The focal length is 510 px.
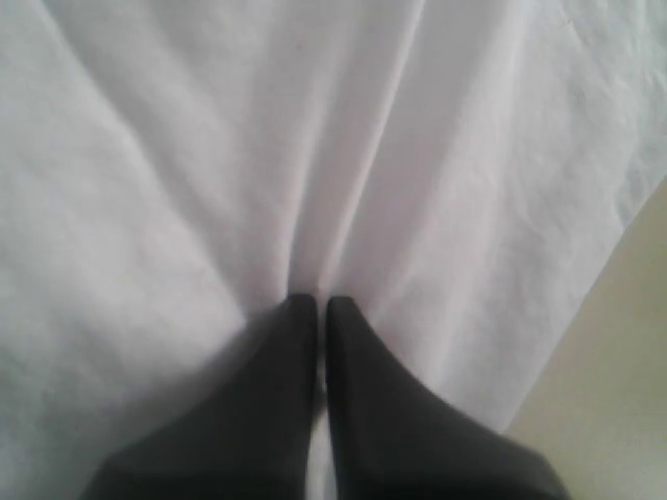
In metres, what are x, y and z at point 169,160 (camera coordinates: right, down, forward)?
(-0.033, -0.013, 0.105)

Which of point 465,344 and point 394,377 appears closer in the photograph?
point 394,377

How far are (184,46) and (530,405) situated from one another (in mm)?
159

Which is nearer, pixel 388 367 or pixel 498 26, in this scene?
pixel 388 367

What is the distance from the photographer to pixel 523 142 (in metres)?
0.164

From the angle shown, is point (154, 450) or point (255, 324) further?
point (255, 324)

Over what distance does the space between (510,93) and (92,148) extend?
11.9 centimetres

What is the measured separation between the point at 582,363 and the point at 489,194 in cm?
8.5

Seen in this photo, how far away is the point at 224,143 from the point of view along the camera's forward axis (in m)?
0.110

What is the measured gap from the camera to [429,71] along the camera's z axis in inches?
5.41

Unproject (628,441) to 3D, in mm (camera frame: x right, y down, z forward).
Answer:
(124, 90, 216)

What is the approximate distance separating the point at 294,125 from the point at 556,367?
0.443 feet

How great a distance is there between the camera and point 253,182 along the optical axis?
114 millimetres

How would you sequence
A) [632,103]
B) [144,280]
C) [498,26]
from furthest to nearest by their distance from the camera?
[632,103] > [498,26] > [144,280]

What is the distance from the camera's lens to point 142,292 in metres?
0.106

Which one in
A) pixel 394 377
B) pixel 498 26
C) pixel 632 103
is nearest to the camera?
pixel 394 377

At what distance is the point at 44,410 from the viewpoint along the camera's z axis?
0.313ft

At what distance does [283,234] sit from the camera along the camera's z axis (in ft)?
0.396

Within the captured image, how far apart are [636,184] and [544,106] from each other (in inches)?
2.43

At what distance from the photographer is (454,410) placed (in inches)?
2.79

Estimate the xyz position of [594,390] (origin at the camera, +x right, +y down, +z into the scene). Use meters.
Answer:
(0.102, 0.063, 0.200)

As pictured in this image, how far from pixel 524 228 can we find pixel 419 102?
0.060 meters

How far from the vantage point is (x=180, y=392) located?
11.0cm
